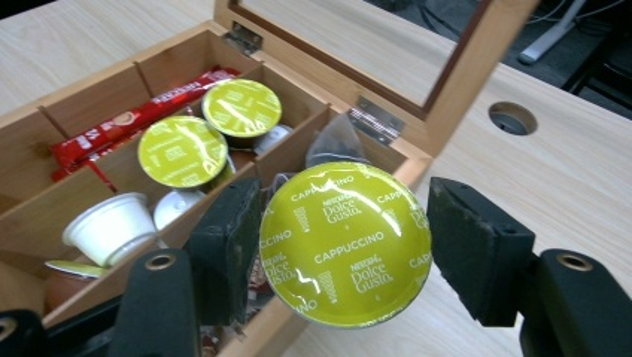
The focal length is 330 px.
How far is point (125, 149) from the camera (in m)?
0.20
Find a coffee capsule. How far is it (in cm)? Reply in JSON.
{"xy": [345, 244], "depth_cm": 8.7}
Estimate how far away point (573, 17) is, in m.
1.51
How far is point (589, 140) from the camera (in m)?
0.32
